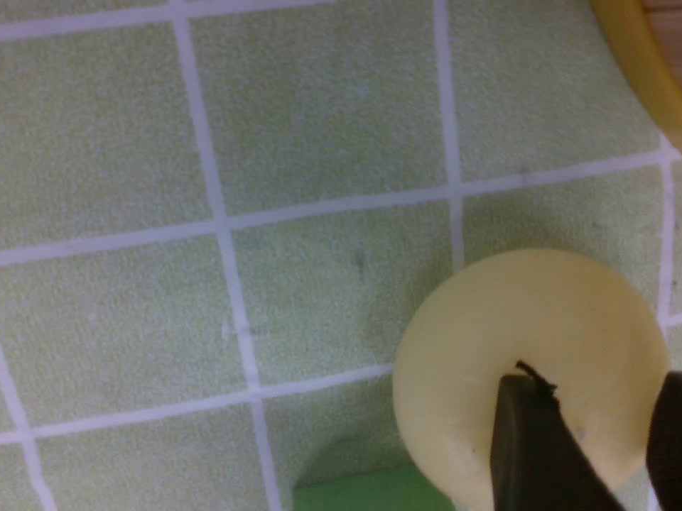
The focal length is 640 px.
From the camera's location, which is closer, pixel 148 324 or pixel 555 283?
pixel 555 283

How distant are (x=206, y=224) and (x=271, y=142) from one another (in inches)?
0.85

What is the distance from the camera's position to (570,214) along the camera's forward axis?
145mm

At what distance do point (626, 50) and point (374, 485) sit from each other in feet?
0.36

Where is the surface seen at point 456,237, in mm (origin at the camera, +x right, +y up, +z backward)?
(26, 4, -142)

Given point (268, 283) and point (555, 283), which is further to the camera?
point (268, 283)

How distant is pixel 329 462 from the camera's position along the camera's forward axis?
6.03 inches

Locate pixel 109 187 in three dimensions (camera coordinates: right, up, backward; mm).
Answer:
(-46, 14, -128)

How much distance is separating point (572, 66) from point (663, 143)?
0.03 metres

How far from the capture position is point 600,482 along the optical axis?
0.08 meters

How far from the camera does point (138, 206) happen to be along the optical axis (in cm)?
13.0

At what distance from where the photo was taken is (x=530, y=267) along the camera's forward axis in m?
0.12

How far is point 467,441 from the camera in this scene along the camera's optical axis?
0.387 feet

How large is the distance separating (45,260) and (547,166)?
0.11 m

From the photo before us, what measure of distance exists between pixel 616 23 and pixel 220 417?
11.7cm

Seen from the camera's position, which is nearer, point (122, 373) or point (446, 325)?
point (446, 325)

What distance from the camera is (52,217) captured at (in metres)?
0.13

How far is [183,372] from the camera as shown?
0.14 m

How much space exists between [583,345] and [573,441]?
0.03 metres

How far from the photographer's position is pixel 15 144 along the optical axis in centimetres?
12.3

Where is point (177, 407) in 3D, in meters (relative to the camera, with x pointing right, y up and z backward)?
(-0.036, -0.034, -0.143)
